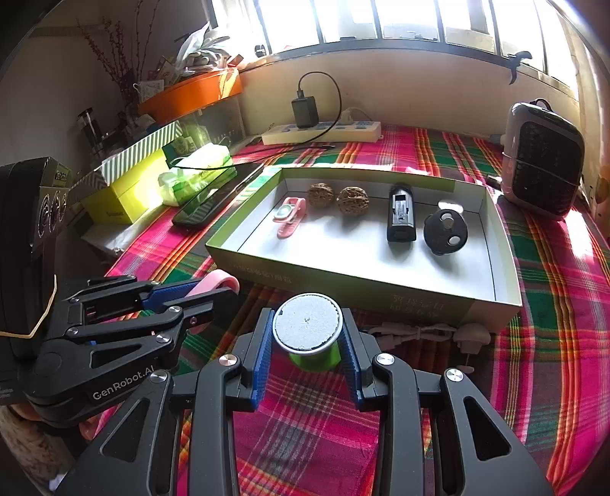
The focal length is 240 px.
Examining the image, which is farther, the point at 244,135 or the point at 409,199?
the point at 244,135

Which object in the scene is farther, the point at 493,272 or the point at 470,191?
the point at 470,191

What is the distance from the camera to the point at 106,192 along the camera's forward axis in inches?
12.21

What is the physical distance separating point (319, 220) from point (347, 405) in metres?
0.173

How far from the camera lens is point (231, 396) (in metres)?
0.064

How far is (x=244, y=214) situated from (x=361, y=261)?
122 millimetres

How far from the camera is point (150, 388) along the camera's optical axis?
5.6 cm

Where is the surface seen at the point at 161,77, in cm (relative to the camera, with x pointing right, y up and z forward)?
(-32.9, 41.4, 34.7)

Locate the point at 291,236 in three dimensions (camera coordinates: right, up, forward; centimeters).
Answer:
(-1.2, 1.9, 22.8)

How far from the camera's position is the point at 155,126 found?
0.432 m

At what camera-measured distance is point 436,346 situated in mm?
126

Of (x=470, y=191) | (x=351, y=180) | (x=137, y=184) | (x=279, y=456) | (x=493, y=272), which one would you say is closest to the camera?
(x=279, y=456)

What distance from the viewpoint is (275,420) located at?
115mm

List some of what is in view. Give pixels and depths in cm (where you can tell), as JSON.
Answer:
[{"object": "green spool", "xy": [308, 332], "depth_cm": 10.2}, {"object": "small heater", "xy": [543, 152]}, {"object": "worktop", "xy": [552, 305]}]

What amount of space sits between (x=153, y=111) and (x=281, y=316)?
60.1 cm

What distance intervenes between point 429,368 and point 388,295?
55 millimetres

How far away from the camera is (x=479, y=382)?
0.326 ft

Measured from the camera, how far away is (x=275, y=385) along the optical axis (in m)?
0.132
